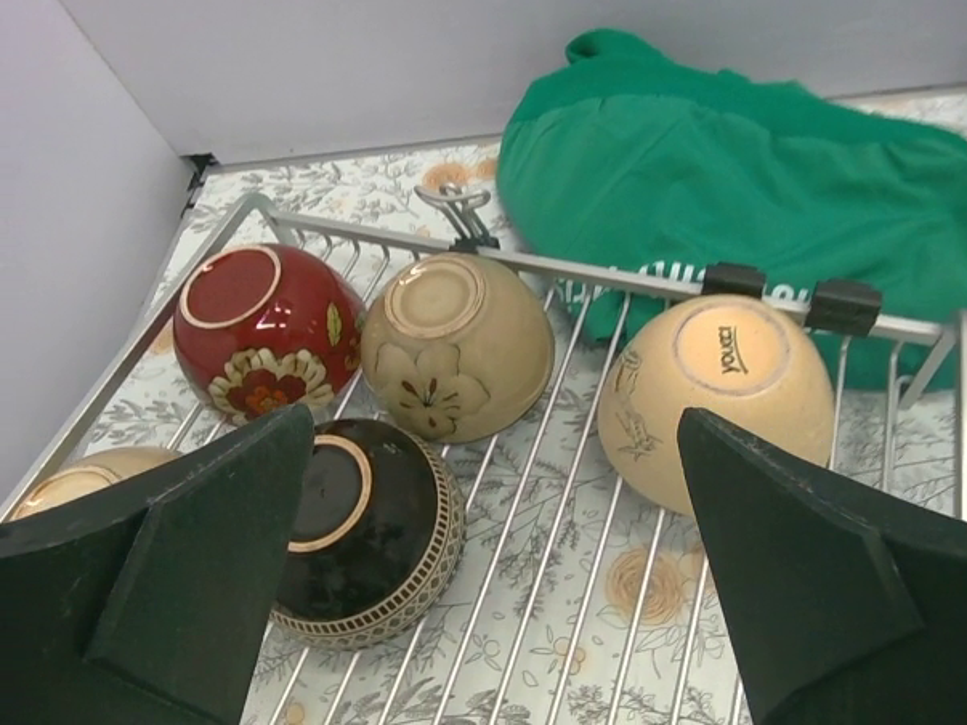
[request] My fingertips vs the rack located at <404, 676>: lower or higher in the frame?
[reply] The fingertips are higher in the frame.
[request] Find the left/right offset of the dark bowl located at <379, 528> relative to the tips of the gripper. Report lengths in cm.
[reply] Approximately 5.0 cm left.
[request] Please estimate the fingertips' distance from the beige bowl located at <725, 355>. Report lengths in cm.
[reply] 15.7 cm, roughly.
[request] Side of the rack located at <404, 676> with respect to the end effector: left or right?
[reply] The answer is left.
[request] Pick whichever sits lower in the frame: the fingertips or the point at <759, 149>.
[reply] The fingertips are lower in the frame.
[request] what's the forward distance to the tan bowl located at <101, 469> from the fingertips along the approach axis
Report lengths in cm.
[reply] Roughly 5.9 cm.
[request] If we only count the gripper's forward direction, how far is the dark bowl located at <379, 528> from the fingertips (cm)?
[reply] Close to 2.9 cm.
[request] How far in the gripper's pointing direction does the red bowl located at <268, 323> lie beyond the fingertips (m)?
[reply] 0.139 m ahead.
